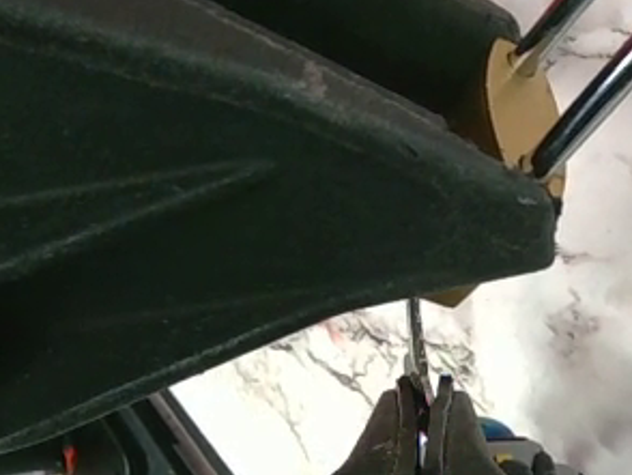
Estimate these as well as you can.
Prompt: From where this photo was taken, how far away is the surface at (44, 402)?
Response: The depth is 10.6 centimeters.

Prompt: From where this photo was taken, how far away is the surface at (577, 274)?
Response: The depth is 19.8 centimeters.

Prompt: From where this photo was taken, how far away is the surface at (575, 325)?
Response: The depth is 19.8 centimeters.

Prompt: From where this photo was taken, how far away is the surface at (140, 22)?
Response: The depth is 7.9 centimeters.

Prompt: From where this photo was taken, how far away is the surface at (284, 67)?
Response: The depth is 8.6 centimeters.

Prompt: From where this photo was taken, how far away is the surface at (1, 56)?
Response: The depth is 8.1 centimeters.

